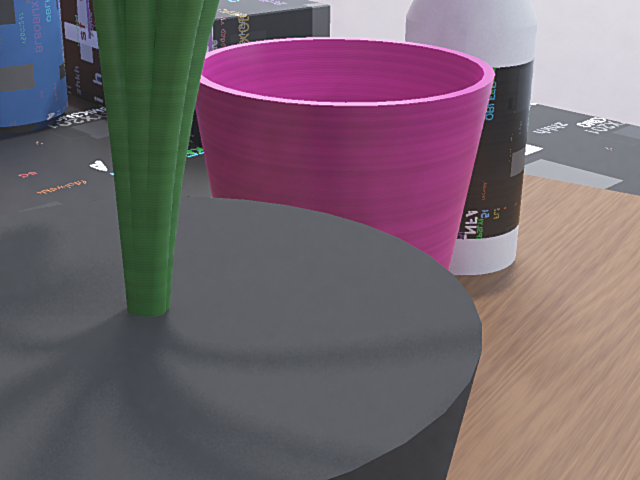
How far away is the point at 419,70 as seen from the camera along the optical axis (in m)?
0.341

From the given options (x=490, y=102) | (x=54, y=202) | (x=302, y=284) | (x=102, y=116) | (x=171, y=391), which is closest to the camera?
(x=171, y=391)

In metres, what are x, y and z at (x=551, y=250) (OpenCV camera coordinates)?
(0.095, 0.004, 0.418)

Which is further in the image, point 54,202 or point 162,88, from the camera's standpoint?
point 54,202

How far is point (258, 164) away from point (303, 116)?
2.2cm

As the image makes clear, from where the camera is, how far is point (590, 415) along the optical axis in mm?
301

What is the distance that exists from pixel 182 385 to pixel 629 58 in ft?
9.128

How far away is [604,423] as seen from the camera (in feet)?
0.975

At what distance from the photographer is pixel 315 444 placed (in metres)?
0.122

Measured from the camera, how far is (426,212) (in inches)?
11.47

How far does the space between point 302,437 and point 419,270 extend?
54mm

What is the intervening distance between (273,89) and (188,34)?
0.211 meters

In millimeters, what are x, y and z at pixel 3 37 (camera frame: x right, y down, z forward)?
(-168, -108, 542)

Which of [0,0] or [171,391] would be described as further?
[0,0]

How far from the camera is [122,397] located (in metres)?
0.131

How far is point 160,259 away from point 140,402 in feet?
0.086

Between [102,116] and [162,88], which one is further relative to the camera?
[102,116]

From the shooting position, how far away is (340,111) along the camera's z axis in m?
0.267

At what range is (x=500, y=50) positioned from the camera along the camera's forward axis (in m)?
0.362

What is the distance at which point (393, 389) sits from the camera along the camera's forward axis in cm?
13.4

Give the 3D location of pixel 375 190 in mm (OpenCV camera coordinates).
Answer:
(15, -14, 280)

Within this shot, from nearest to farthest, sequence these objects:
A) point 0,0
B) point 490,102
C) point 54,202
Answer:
1. point 490,102
2. point 54,202
3. point 0,0

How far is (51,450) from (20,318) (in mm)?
37
